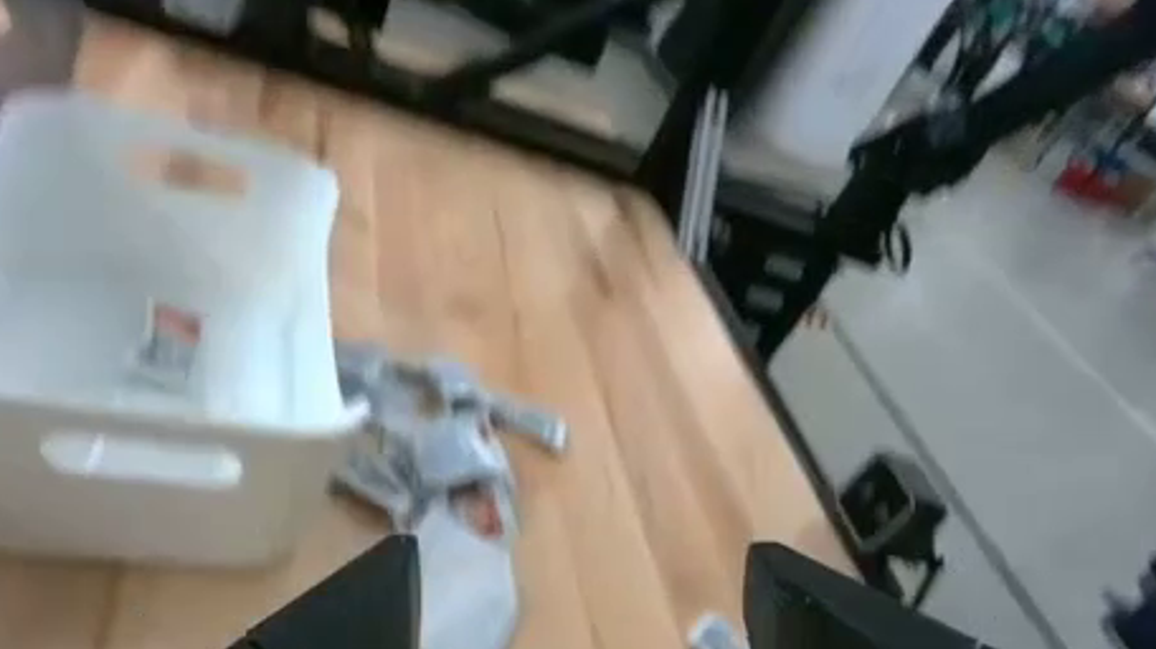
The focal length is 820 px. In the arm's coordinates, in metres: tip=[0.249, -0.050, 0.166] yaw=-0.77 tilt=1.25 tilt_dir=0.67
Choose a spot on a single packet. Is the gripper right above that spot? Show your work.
Single packet: at (166, 346)
Where the gripper would land: below the image
Gap right in the image ≈ -0.102 m
Gap up in the image ≈ 0.196 m
Image right, in the arm's axes = (cos(yaw), sin(yaw)) = (cos(-0.77), sin(-0.77)) = (0.718, -0.696)
Image up, in the arm's axes = (-sin(yaw), cos(yaw)) = (0.696, 0.718)
Move = gap right · image right + gap up · image up = -0.102 · (0.718, -0.696) + 0.196 · (0.696, 0.718) = (0.063, 0.212) m
Target = tip + move = (0.249, -0.050) + (0.063, 0.212) = (0.312, 0.162) m
Length of the move = √(0.063² + 0.212²) = 0.221 m
Lined up (within 0.02 m)? 0.221 ≥ 0.02, so no
